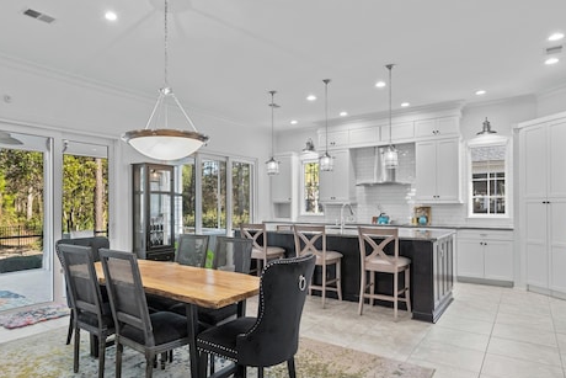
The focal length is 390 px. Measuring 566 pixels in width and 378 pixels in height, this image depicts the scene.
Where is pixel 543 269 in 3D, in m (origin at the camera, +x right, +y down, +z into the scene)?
(3.47, 1.09, 5.59)

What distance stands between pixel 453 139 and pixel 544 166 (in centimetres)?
132

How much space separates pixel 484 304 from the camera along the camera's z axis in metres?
5.03

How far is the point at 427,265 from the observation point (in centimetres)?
443

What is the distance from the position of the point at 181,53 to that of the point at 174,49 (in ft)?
0.37

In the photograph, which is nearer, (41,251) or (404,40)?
(404,40)

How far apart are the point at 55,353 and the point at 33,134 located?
2.55 metres

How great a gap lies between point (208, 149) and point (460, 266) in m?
4.49

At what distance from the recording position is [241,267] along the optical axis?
3275 millimetres

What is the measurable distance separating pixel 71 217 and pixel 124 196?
73 centimetres

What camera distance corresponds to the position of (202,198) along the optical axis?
6.64m

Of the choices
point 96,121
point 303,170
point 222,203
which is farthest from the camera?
point 303,170

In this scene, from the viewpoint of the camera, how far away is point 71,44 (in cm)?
375

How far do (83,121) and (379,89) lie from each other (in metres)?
4.03

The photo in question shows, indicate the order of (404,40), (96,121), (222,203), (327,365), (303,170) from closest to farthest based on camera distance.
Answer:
(327,365), (404,40), (96,121), (222,203), (303,170)

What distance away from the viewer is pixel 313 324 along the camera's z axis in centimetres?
412

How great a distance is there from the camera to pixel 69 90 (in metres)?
4.59

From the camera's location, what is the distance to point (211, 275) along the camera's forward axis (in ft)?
9.77

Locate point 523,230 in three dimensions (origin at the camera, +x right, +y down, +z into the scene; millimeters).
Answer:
(3356, 600, 5841)

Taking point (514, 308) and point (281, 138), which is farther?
point (281, 138)

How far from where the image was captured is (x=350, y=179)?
751 centimetres

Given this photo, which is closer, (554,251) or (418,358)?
(418,358)

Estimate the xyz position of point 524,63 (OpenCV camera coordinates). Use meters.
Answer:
(2.74, -1.43, 4.83)
